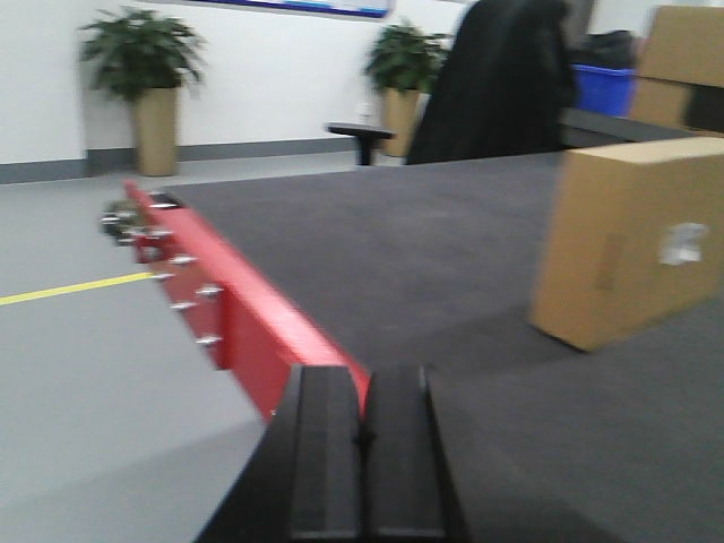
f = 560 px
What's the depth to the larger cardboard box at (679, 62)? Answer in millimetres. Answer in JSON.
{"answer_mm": 1521}

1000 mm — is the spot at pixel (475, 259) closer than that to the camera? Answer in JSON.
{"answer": true}

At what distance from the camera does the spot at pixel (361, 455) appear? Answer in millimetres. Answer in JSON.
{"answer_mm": 92}

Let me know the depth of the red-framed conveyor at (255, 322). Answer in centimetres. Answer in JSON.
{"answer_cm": 48.8}

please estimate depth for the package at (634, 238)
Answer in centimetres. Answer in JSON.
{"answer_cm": 44.5}

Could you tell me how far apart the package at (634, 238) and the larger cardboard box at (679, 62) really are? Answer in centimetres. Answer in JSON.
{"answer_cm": 134.9}

